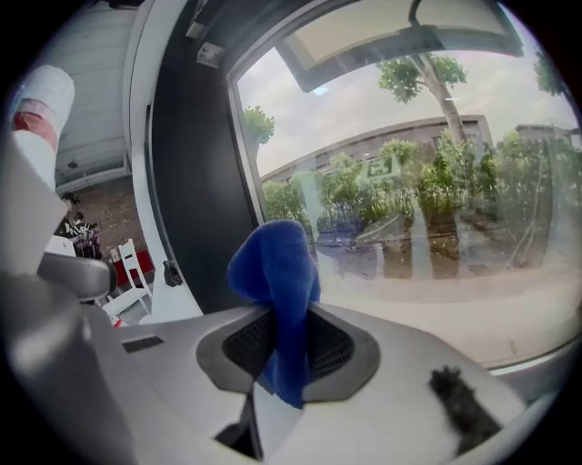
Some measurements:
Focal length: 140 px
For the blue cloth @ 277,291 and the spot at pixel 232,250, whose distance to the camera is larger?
The spot at pixel 232,250.
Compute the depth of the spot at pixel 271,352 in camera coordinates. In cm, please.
8.7 centimetres.
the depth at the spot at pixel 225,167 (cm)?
17.5 centimetres.
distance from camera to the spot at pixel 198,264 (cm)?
18.2 centimetres.
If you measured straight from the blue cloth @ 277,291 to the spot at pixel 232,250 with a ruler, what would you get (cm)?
13.6 centimetres.
